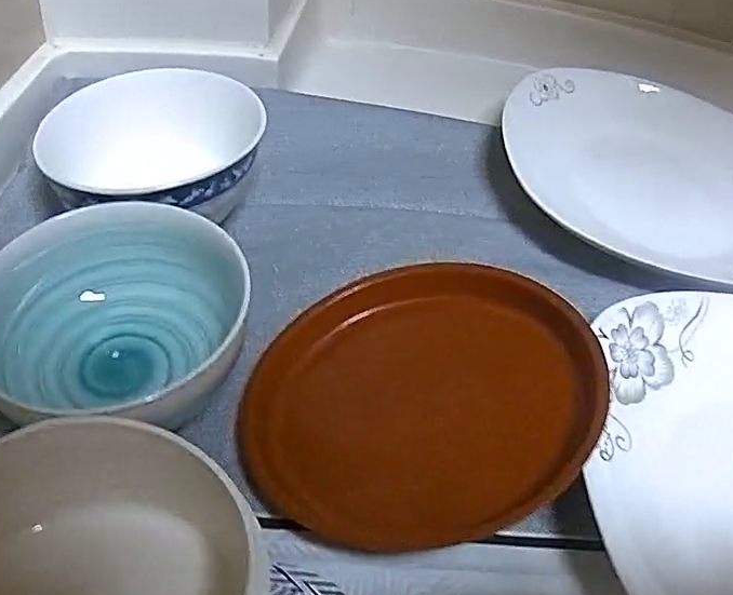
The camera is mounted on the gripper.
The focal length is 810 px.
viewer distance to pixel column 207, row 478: 26 cm
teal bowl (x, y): column 106, row 326
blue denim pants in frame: nope
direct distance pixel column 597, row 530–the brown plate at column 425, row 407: 9 cm
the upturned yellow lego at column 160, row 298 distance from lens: no upturned yellow lego in this image
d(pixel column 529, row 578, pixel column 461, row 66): 41 cm
